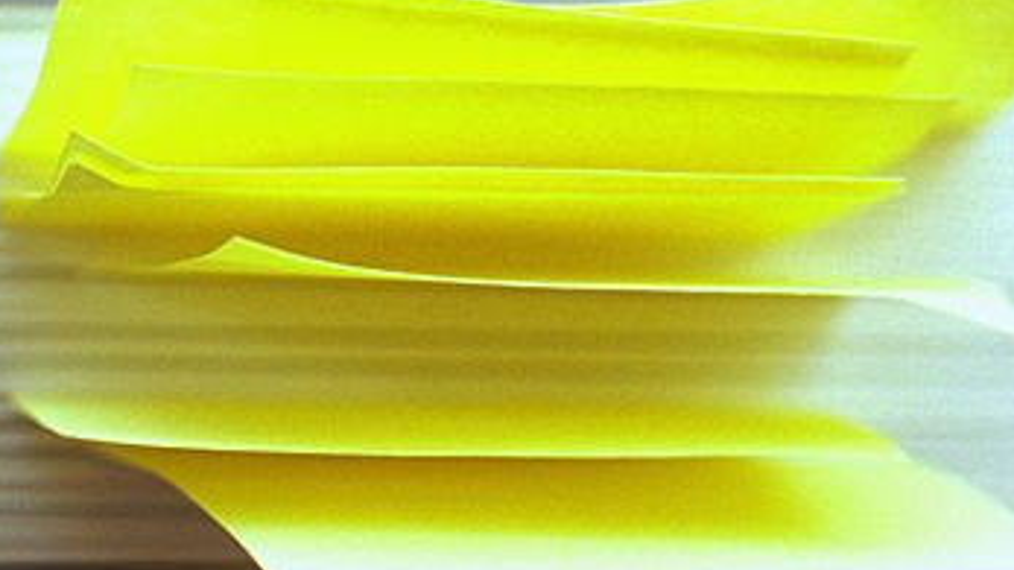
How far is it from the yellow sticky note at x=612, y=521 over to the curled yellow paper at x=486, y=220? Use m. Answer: roughly 0.024 m
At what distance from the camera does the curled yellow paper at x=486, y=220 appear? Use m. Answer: Depth: 0.236 m.
